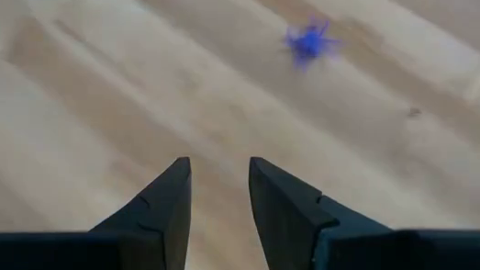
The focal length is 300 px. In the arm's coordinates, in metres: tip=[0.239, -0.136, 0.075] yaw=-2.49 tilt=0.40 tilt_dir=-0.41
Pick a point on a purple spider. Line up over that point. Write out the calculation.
Purple spider: at (309, 45)
Spot straight below the gripper: (240, 145)
Gap right in the picture ≈ 0.044 m
Gap up in the picture ≈ 0.064 m
Picture right, in the arm's axes = (cos(yaw), sin(yaw)) = (cos(-2.49), sin(-2.49)) = (-0.795, -0.606)
Picture up, in the arm's axes = (-sin(yaw), cos(yaw)) = (0.606, -0.795)
Move = gap right × picture right + gap up × picture up = 0.044 × (-0.795, -0.606) + 0.064 × (0.606, -0.795) = (0.004, -0.078) m
New position = tip + move = (0.239, -0.136) + (0.004, -0.078) = (0.243, -0.214) m
Length of the move = √(0.004² + (-0.078)²) = 0.078 m
Lined up before the move (within 0.02 m)? 0.078 ≥ 0.02, so no
